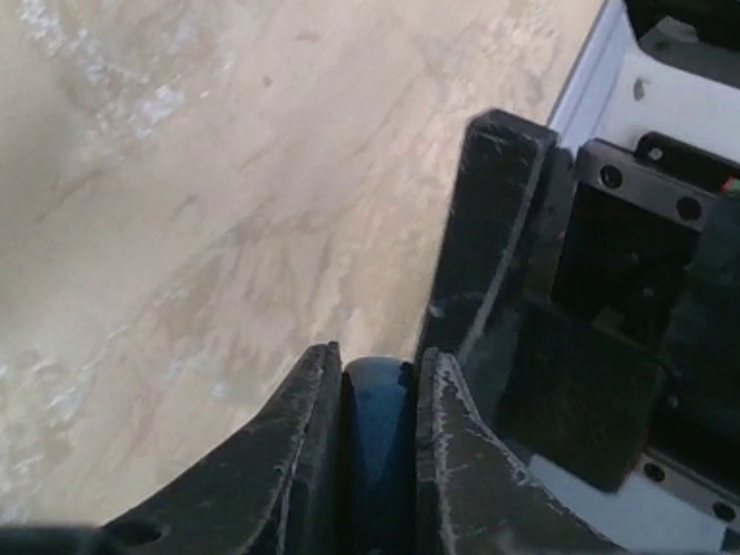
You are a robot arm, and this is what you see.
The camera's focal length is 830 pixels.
Prompt: Between pixel (181, 0) and pixel (579, 289), which is nearer the lens? Reply in plain English.
Response: Pixel (579, 289) and pixel (181, 0) differ in depth, and the closer of them is pixel (579, 289).

Prompt: the camera and pixel (381, 52) more than 300 mm apart?
Response: yes

Prompt: At what distance from the camera does pixel (127, 536) appear? Report lengths in millimetres. Reply in plain English.
Response: In this image, the depth of pixel (127, 536) is roughly 70 mm.

Prompt: Could you work out the distance between pixel (579, 289) and pixel (248, 277)? Report lengths in millimetres. Reply in plain English.
Response: A straight line from pixel (579, 289) to pixel (248, 277) would be 211 mm long.

